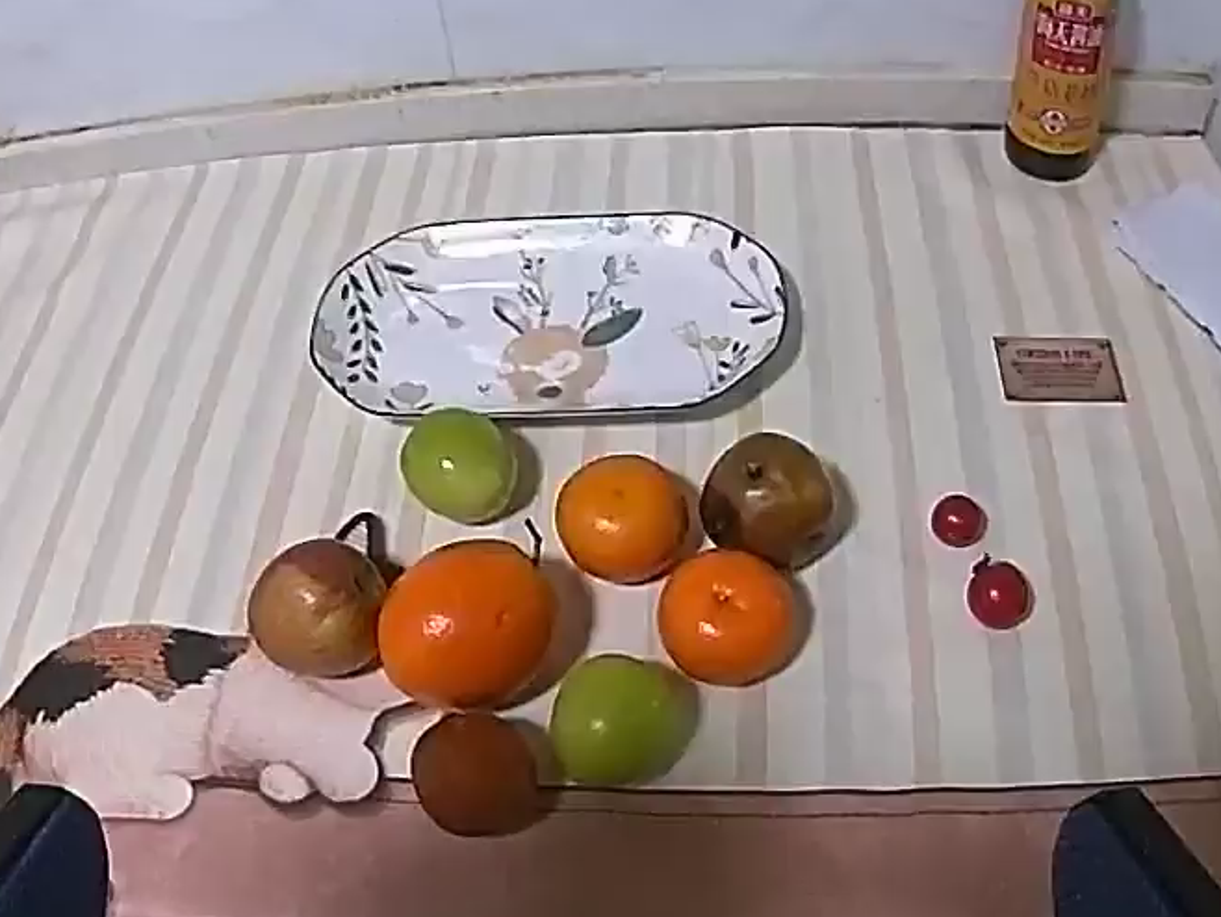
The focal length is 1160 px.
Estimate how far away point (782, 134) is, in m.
0.775
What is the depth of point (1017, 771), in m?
0.494
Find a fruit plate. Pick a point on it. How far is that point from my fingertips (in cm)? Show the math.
Where the fingertips would meet: at (585, 787), depth ≈ 12.9 cm
Fruit plate: at (548, 318), depth ≈ 68.3 cm
Forward = object depth - fingertip depth = 68.3 - 12.9 = 55.4 cm
Right of the fingertips ≈ -1.8 cm
Down from the fingertips ≈ -12.5 cm
Distance = √(forward² + right² + down²) = √(55.4² + (-1.8)² + (-12.5)²) = 56.8 cm
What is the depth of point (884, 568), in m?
0.566
